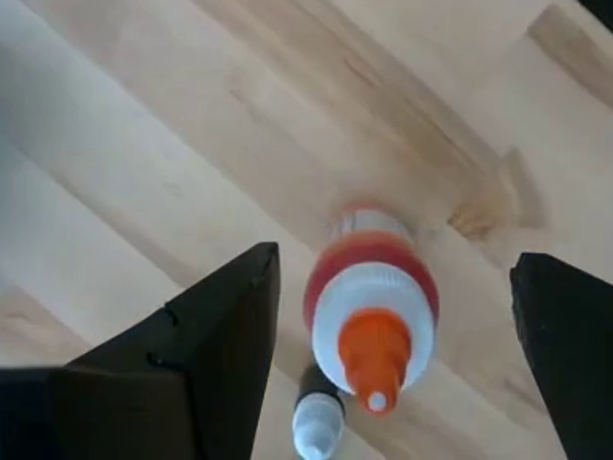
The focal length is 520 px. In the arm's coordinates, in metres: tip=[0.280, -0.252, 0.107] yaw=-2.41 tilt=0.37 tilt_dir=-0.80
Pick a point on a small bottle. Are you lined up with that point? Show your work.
Small bottle: at (370, 293)
Where the gripper would land: (401, 265)
Gap right in the picture ~ -0.008 m
Gap up in the picture ~ -0.005 m
Picture right, in the arm's axes = (cos(yaw), sin(yaw)) = (cos(-2.41), sin(-2.41)) = (-0.744, -0.668)
Picture up, in the arm's axes = (-sin(yaw), cos(yaw)) = (0.668, -0.744)
Move = gap right * picture right + gap up * picture up = -0.008 * (-0.744, -0.668) + (-0.005) * (0.668, -0.744) = (0.003, 0.009) m
Target = tip + move = (0.280, -0.252) + (0.003, 0.009) = (0.283, -0.243) m
Distance to move = sqrt(0.003**2 + 0.009**2) = 0.009 m
Lined up (within 0.02 m)? 0.009 < 0.02, so yes
